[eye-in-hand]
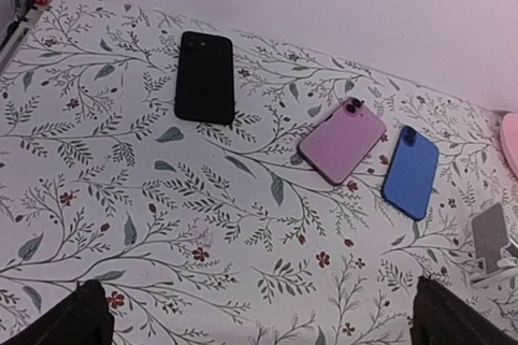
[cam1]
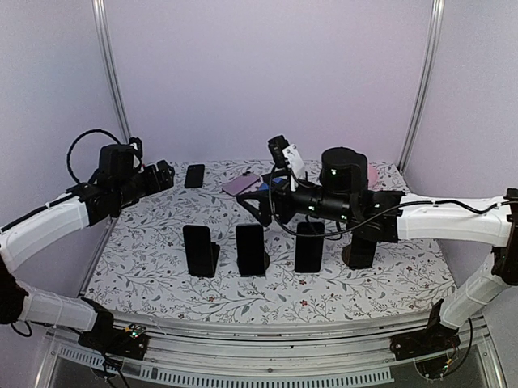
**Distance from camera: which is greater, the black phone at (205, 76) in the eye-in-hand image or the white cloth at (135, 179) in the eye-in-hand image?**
the black phone

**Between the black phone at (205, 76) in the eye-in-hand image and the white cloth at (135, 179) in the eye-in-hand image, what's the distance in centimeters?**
~16.3 centimetres

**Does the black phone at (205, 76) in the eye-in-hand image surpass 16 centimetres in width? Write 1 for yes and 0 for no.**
0

